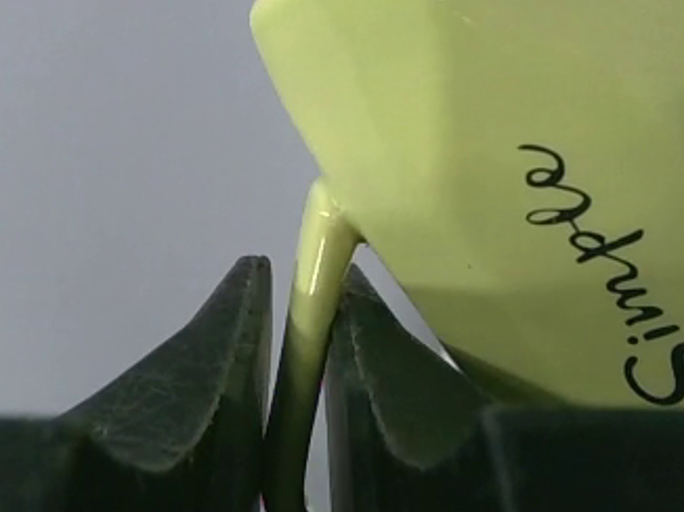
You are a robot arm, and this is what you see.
The straight-line distance between the surface at column 426, row 278 and the surface at column 651, row 265 is 0.03 metres.
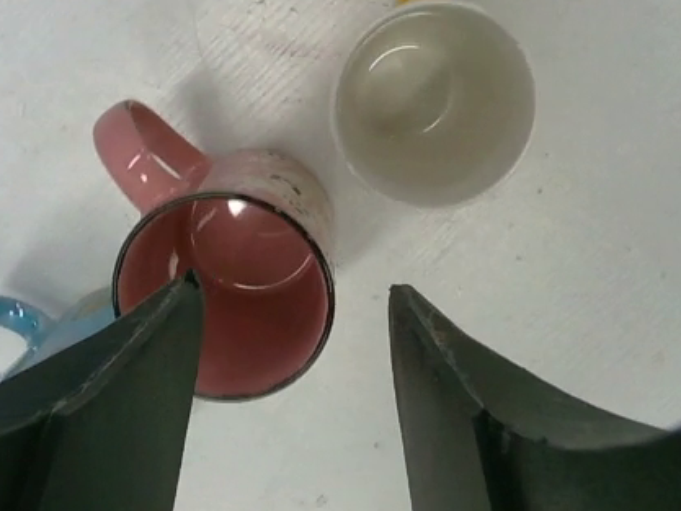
The straight-line distance between the surface at column 72, row 240 and the surface at column 523, row 410 is 0.33 metres.
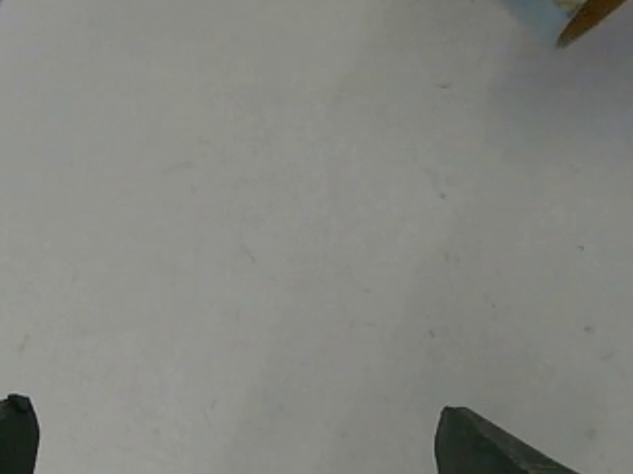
The straight-line distance between the surface at column 537, row 337 and the surface at column 630, row 2 is 0.17 metres.
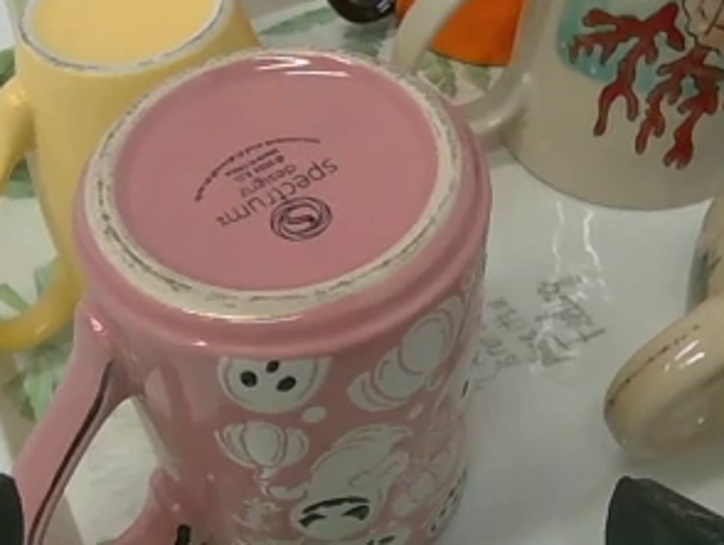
The straight-line distance between the surface at column 333, row 524 and the surface at column 333, row 141 is 0.09 metres.
